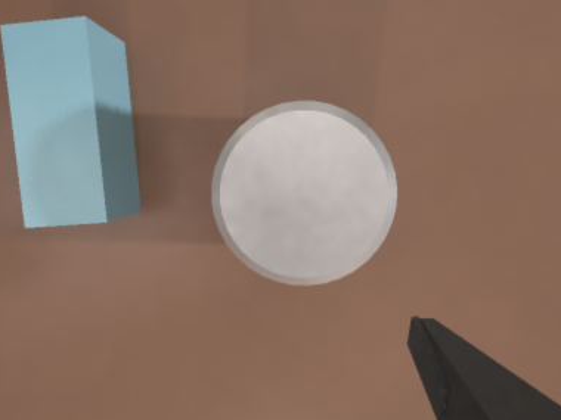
In 3D, how far are the fingertips from the block located at column 71, row 123? Reply in plain English. Distance is 7.9 in.
Give me the side offset to the can located at column 304, row 193, measured from the fingertips. Reply in plain English. 1.2 in to the right, roughly.
How far does the hand have to reach forward to get level with the can located at column 304, row 193? Reply in plain English. Looks like 4.4 in.
What left-right shift would put the TCP in line with point column 192, row 105? Reply in plain English. From here, 0.9 in to the left.
